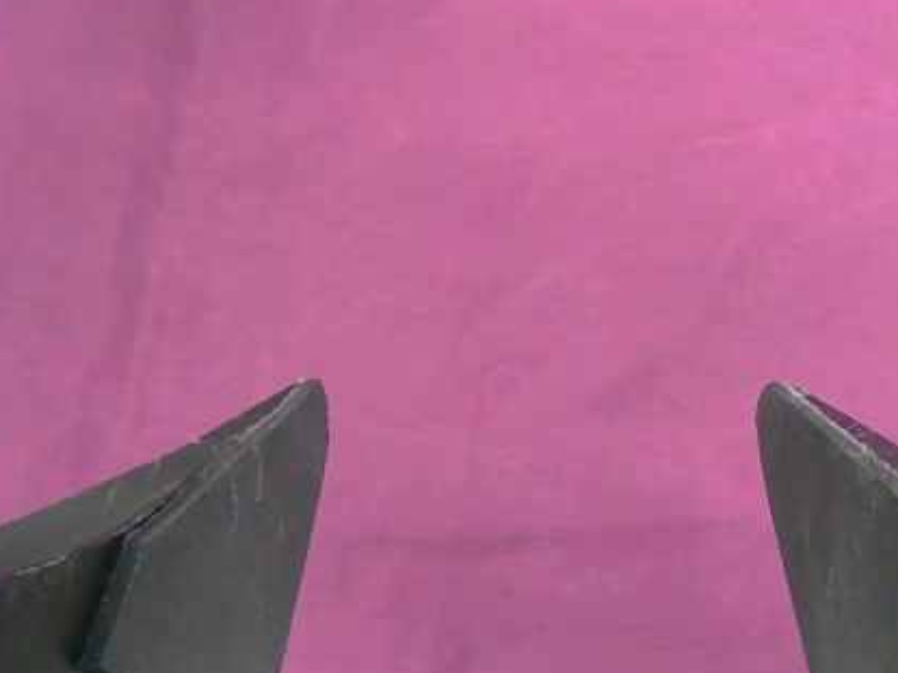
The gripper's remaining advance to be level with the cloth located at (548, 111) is sixteen centimetres.
